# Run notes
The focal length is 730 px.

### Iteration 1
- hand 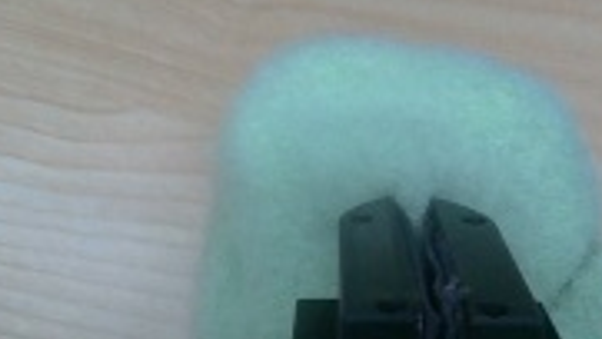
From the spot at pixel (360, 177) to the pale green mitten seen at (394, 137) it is 0.7 cm.
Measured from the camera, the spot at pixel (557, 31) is 21.7 cm away.
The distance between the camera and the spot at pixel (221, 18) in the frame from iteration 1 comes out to 22.0 cm.
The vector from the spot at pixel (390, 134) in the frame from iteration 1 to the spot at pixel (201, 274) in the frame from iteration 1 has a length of 8.6 cm.

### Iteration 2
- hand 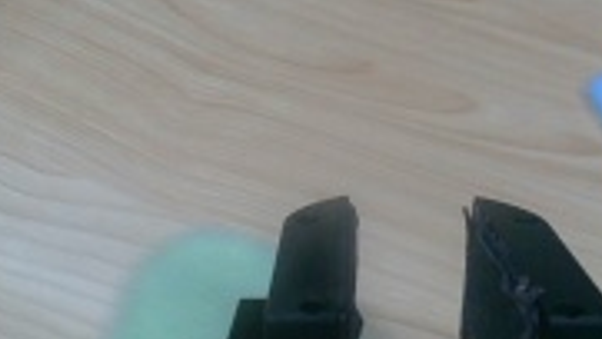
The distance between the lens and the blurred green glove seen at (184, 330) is 18.2 cm.

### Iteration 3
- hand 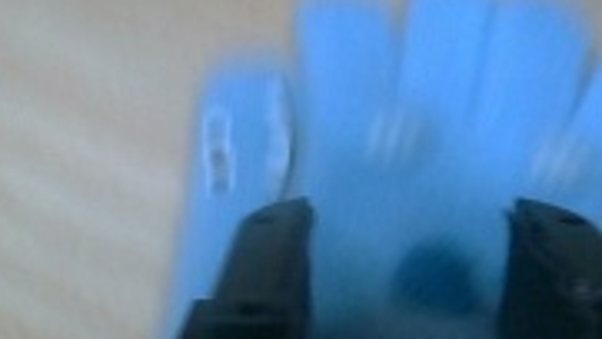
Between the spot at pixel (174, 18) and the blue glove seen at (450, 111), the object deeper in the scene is the spot at pixel (174, 18).
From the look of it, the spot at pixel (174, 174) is 13.8 cm from the camera.
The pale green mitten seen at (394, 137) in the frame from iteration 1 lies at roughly 9.4 cm from the camera.
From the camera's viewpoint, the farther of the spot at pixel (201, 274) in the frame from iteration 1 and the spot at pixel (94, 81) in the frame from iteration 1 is the spot at pixel (94, 81) in the frame from iteration 1.
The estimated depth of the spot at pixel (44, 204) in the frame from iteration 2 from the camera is 23.2 cm.
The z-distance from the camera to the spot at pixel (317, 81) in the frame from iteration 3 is 13.9 cm.
